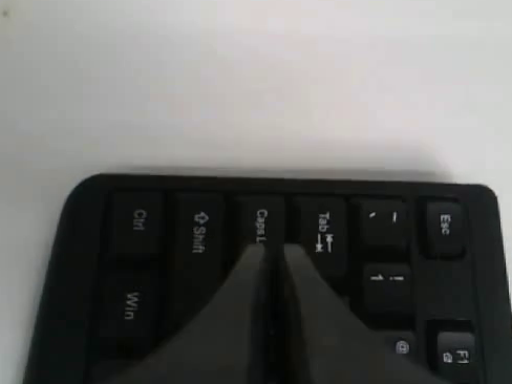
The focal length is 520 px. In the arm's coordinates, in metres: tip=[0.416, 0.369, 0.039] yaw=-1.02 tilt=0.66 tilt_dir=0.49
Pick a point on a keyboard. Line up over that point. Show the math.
Keyboard: at (408, 253)
Where the gripper would land: (260, 313)
Error right in the image ~ 0.044 m
Error up in the image ~ 0.019 m
Image right, in the arm's axes = (cos(yaw), sin(yaw)) = (cos(-1.02), sin(-1.02)) = (0.523, -0.852)
Image up, in the arm's axes = (-sin(yaw), cos(yaw)) = (0.852, 0.523)
Move = error right * image right + error up * image up = 0.044 * (0.523, -0.852) + 0.019 * (0.852, 0.523) = (0.039, -0.028) m
Goal = tip + move = (0.416, 0.369) + (0.039, -0.028) = (0.455, 0.341) m
Distance to move = sqrt(0.039**2 + (-0.028)**2) = 0.048 m
Already lined up (within 0.02 m)? 0.048 >= 0.02, so no
